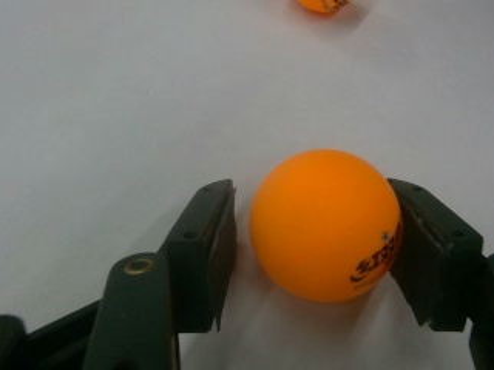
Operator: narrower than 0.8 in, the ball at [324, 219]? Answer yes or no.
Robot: No.
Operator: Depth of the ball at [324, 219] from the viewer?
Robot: ~6.2 cm.
